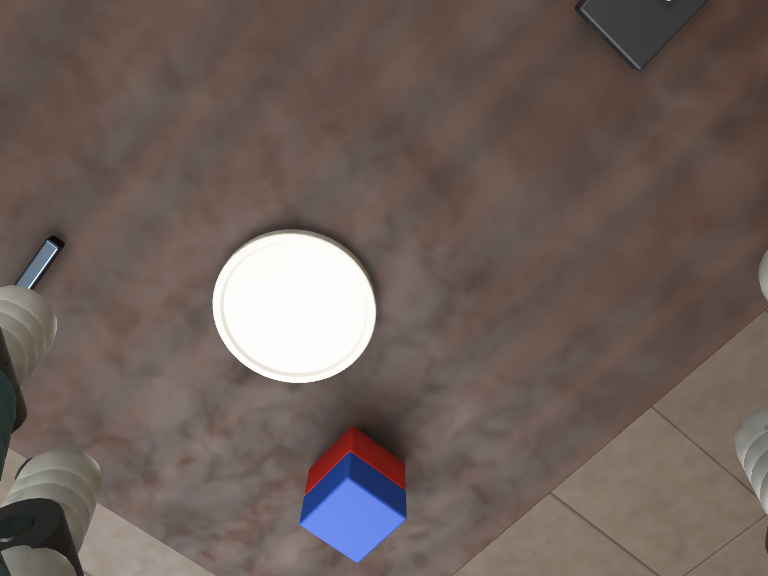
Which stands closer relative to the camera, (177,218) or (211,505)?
(177,218)

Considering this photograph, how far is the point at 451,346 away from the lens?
45.0 cm

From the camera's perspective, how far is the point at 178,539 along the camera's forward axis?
51.3 centimetres

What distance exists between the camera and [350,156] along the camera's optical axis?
1.324ft

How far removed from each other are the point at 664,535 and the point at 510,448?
1317 millimetres

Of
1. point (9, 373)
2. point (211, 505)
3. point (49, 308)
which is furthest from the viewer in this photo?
point (211, 505)

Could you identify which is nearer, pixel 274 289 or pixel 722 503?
pixel 274 289

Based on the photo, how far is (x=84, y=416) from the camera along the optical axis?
473 mm

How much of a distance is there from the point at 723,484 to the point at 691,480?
2.92 inches

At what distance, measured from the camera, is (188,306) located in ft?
1.447

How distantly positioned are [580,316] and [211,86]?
0.269m

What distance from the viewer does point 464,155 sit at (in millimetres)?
403

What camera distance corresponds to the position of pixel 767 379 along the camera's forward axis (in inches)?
55.97

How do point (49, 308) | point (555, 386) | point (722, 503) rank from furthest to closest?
point (722, 503) → point (555, 386) → point (49, 308)

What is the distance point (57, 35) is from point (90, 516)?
1.086 feet

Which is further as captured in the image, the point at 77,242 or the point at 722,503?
the point at 722,503

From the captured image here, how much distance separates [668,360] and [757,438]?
0.343 meters

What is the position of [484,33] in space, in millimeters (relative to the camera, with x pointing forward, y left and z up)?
(377, -56, 142)

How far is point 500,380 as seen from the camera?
0.460 meters

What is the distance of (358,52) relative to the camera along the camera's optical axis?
1.252 feet

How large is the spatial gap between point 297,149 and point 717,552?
5.307ft

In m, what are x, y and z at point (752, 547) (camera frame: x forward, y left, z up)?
(1.589, -0.863, -0.608)

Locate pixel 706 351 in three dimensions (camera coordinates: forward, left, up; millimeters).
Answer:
(450, -214, -42)
